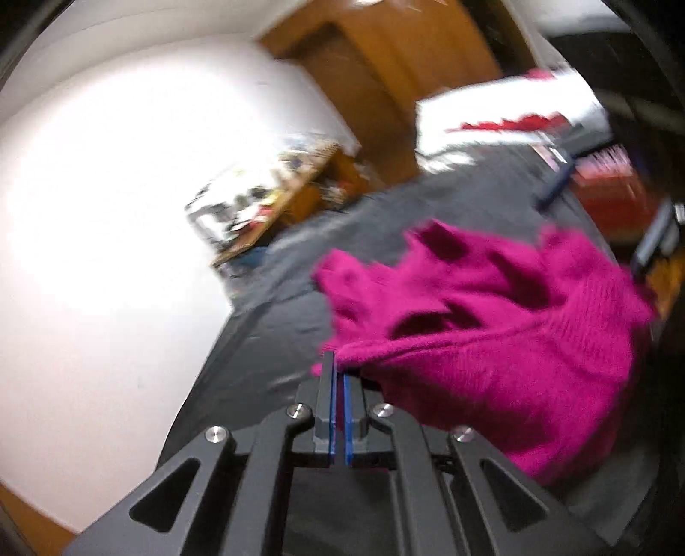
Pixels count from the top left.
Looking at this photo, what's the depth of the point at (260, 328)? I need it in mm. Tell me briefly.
Looking through the camera, the point at (260, 328) is about 448mm away.
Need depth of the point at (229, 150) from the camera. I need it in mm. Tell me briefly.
The depth of the point at (229, 150) is 1889mm.
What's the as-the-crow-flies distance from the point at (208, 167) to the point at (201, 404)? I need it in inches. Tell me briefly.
Measured point to point, the point at (208, 167) and the point at (201, 404) are 75.1in apart.
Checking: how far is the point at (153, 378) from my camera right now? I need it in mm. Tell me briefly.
The camera is separated from the point at (153, 378) by 1194mm.
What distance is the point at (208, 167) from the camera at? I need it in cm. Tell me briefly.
Measured from the camera, the point at (208, 167) is 171.1cm away.
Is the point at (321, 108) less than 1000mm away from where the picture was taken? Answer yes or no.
no
